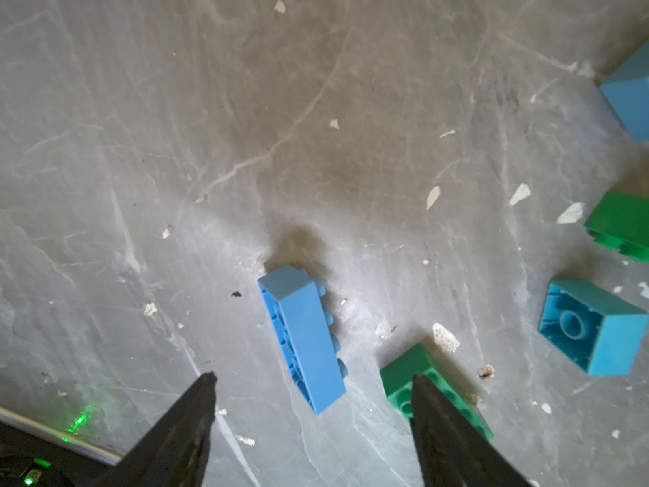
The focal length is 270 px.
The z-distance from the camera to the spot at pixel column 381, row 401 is 7 in.
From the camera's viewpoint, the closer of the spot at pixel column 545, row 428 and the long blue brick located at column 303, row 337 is the long blue brick located at column 303, row 337.
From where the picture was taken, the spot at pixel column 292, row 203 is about 5 in away.
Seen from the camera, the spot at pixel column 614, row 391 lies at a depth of 7 in.
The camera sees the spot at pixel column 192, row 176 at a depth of 5 in.
